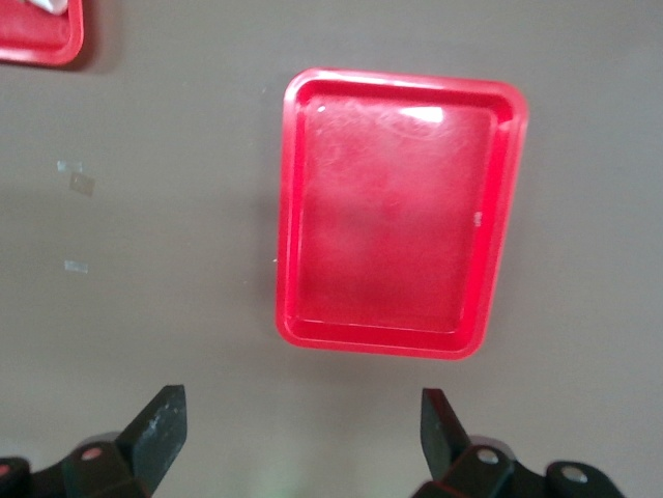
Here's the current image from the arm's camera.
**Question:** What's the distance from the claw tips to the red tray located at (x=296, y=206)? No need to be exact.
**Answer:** 35 cm

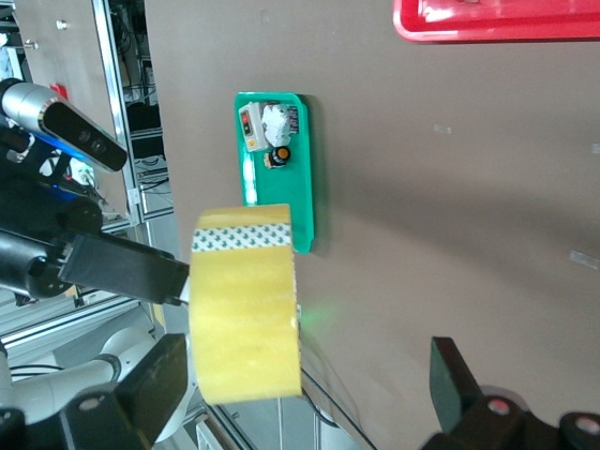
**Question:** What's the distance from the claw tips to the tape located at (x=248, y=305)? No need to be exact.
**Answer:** 5 cm

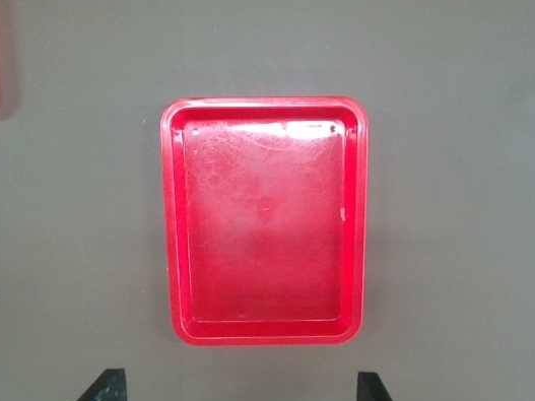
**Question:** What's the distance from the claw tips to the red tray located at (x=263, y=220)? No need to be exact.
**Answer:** 39 cm

